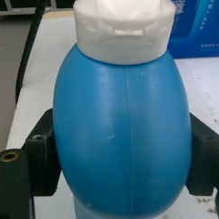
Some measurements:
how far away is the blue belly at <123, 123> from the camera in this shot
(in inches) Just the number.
2.5
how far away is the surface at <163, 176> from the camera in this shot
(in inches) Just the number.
2.7
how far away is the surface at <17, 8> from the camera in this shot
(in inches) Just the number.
73.2
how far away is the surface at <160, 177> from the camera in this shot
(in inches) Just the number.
2.6
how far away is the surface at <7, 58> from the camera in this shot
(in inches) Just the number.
60.8
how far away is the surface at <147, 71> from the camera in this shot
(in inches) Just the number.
2.6
